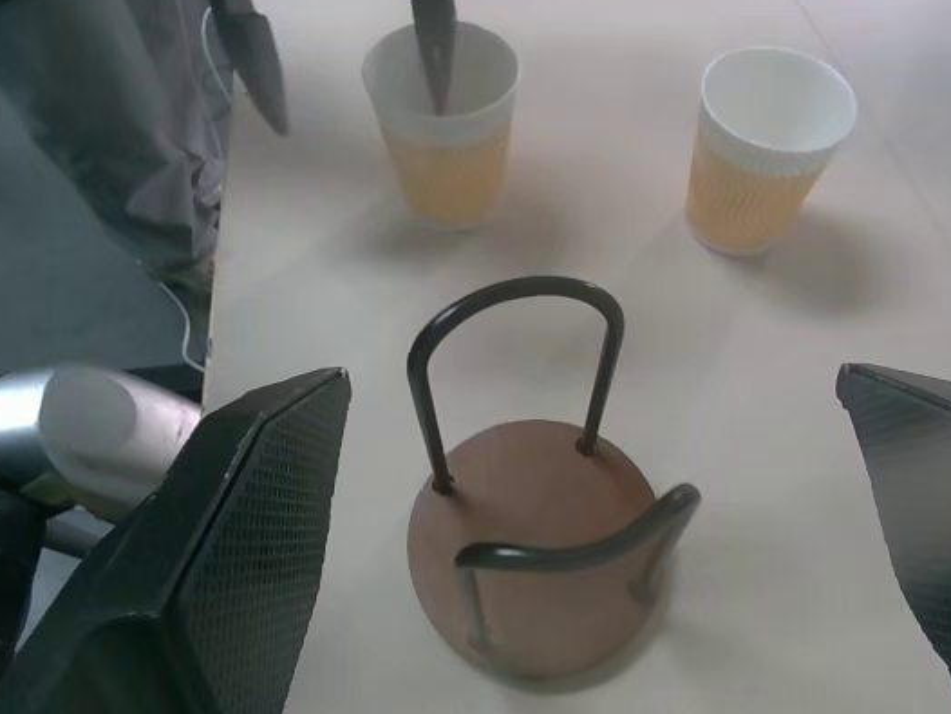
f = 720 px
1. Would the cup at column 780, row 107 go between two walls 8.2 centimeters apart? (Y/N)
Y
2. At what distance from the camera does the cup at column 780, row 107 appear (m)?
0.352 meters
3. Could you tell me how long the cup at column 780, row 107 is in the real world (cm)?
9.9 centimeters
